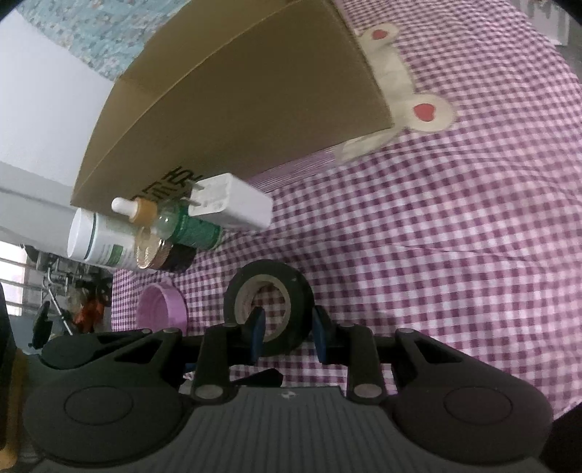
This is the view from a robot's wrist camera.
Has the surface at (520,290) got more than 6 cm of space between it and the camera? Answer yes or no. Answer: yes
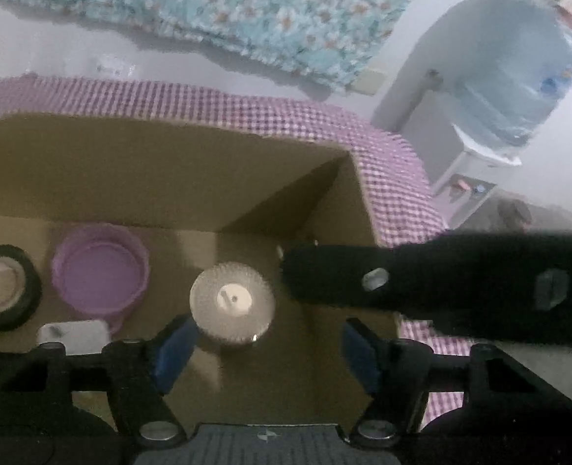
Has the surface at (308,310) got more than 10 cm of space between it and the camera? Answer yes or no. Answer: yes
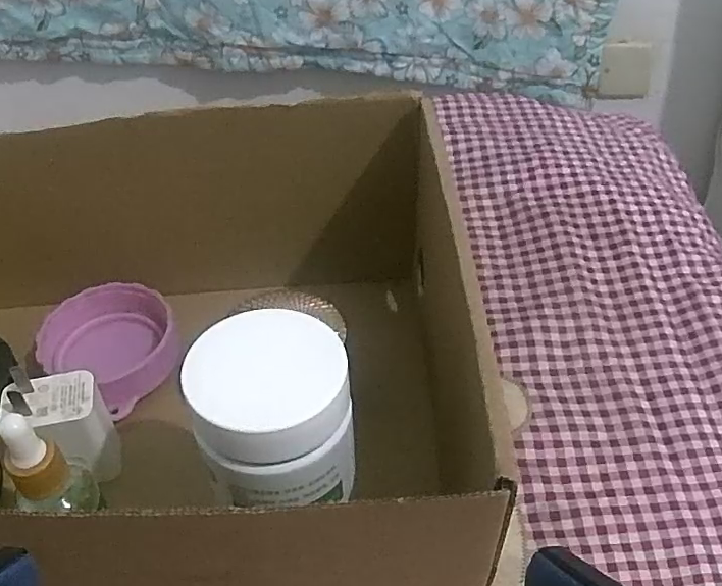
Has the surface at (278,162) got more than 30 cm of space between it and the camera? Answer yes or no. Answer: yes
